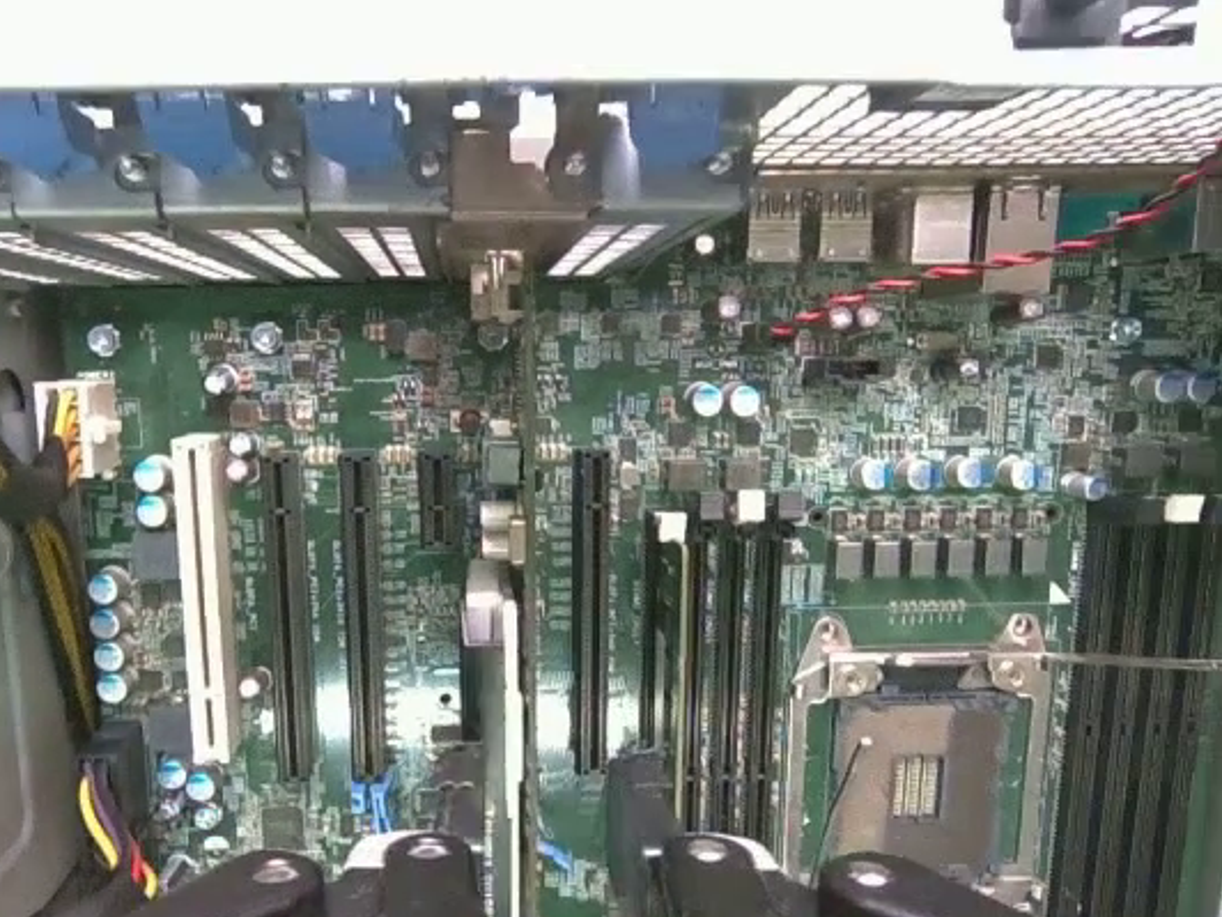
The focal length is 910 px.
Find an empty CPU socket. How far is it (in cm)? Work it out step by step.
Position in the image: (913, 759)
Edges: (802, 738), (1041, 755)
Size in the image = sqrt((1041 - 802)**2 + (755 - 738)**2) = 240 px
Actual size ~ 7.2 cm
Distance = focal length * actual size / size in the image = 910 * 7.2 / 240 = 27.3 cm
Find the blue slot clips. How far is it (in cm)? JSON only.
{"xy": [203, 127], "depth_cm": 11.2}
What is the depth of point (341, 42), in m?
0.084
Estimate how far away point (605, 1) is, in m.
0.084
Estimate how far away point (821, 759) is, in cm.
25.8
